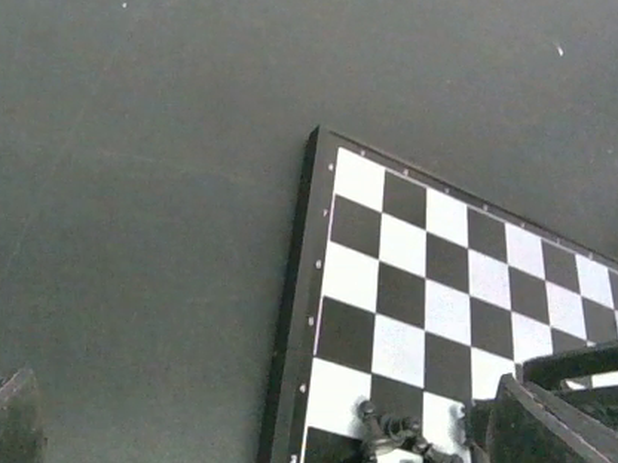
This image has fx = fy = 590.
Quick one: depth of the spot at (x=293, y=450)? About 25.6 cm
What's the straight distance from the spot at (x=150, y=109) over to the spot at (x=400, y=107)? About 18.3 cm
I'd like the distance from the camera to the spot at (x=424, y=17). About 47.8 cm
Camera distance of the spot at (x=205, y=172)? About 31.1 cm
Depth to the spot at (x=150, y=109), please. About 31.1 cm
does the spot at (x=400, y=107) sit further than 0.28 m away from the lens Yep
